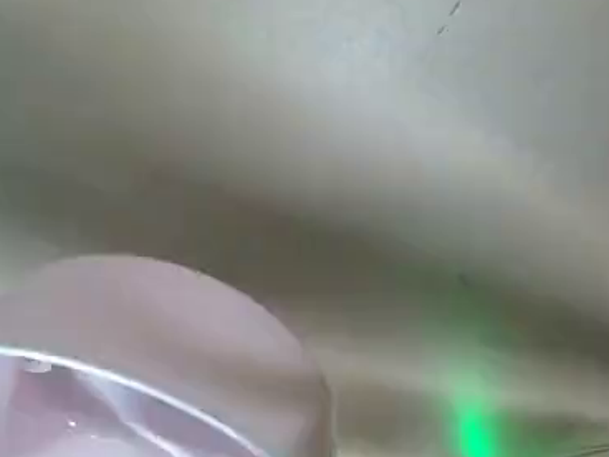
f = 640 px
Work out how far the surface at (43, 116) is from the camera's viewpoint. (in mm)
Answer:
Around 309 mm
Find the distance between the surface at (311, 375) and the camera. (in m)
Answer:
Around 0.160 m
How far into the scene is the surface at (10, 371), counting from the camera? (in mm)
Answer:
Around 191 mm
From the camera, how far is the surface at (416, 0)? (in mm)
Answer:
Around 271 mm
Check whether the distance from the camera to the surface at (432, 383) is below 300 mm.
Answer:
Nope
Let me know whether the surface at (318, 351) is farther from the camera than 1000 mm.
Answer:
Nope
